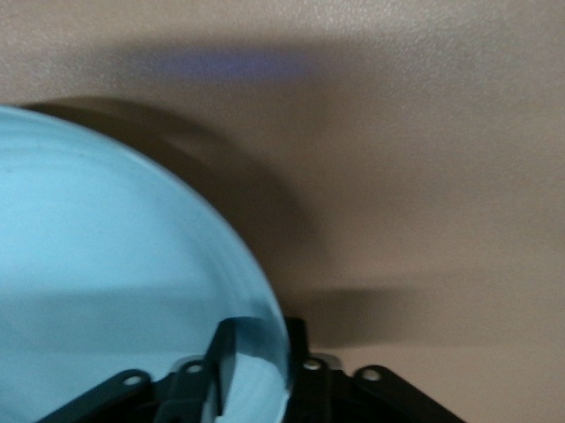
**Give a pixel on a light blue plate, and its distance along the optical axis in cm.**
106,265, 14.4 cm

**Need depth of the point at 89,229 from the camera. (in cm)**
roughly 13.8 cm

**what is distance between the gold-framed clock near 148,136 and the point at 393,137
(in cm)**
No gold-framed clock in view, so I can't say.

